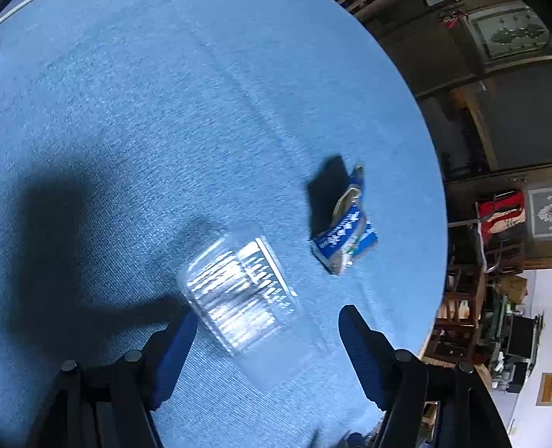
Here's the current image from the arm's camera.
- blue cloth (x, y): column 151, row 136
- direct distance the spot at pixel column 241, row 194–the spot at pixel column 363, row 80: 25.6 cm
